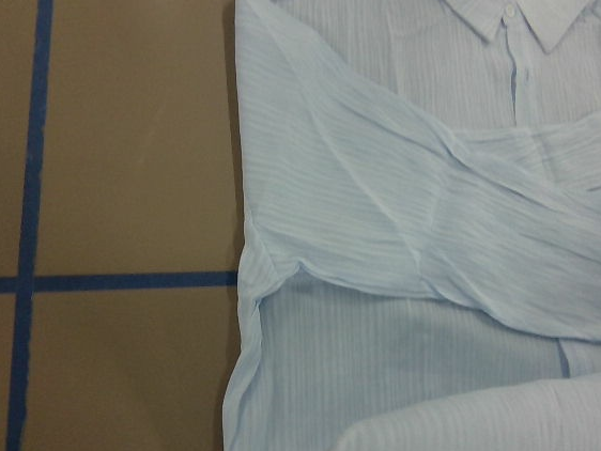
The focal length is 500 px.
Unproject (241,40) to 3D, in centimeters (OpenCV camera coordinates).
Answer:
(-4.5, -14.1, 37.8)

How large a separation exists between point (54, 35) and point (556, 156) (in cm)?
41.1

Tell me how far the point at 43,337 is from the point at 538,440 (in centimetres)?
27.0

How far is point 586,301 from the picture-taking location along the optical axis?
40.2 cm

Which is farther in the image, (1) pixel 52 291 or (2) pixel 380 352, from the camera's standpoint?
(2) pixel 380 352

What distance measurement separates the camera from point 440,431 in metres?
0.21

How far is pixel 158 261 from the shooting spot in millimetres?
322

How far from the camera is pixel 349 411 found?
329 millimetres

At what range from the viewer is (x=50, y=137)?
1.064ft

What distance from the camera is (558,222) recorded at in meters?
0.41

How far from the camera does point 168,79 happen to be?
0.36 meters

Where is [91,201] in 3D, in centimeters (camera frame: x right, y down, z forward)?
(-13.4, -1.5, 32.1)

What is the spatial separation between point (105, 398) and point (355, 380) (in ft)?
0.52

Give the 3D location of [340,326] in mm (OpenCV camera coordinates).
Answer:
(28, 70, 343)

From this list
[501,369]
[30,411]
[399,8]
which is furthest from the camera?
[399,8]

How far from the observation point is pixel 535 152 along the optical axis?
0.43 meters

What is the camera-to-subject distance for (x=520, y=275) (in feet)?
1.28

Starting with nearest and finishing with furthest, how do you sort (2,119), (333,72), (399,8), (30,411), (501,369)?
1. (30,411)
2. (2,119)
3. (501,369)
4. (333,72)
5. (399,8)

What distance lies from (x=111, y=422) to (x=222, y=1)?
0.31 m

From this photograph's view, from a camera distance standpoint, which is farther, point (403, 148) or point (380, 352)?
point (403, 148)

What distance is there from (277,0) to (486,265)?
0.876 feet

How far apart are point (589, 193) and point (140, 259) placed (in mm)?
376

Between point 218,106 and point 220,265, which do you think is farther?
point 218,106
